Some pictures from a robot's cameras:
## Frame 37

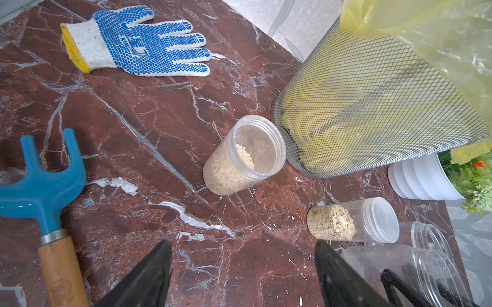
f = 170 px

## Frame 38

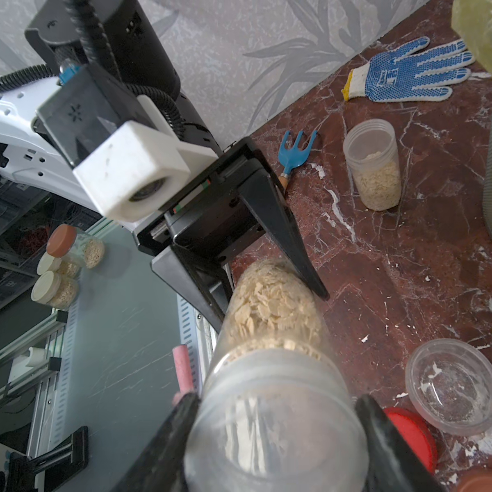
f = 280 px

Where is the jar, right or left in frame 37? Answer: right
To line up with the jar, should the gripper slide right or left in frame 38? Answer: right
